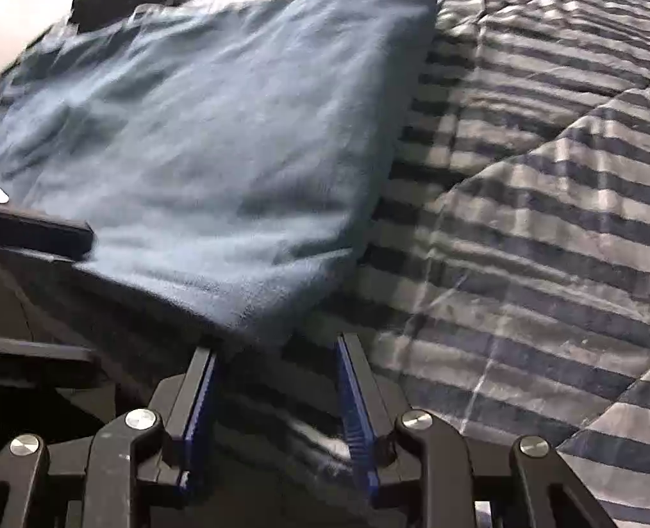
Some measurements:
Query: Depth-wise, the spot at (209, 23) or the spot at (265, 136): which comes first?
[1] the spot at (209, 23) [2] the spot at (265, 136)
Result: 2
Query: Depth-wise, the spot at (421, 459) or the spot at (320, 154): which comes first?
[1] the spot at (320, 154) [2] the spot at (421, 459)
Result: 2
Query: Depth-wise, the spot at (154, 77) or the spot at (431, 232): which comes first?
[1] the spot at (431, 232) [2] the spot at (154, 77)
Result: 1
